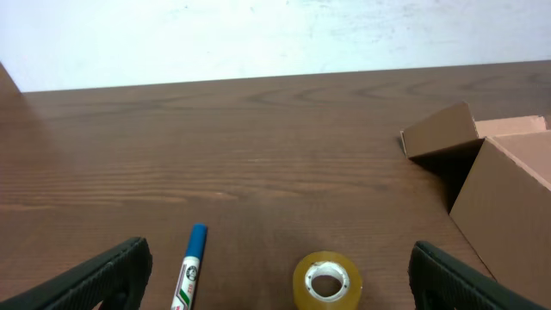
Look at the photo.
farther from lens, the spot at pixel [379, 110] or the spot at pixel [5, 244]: The spot at pixel [379, 110].
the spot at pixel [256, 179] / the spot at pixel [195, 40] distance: 35.2 cm.
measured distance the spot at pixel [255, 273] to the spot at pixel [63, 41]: 60.4 cm.
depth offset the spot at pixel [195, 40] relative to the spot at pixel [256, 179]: 19.7 cm.
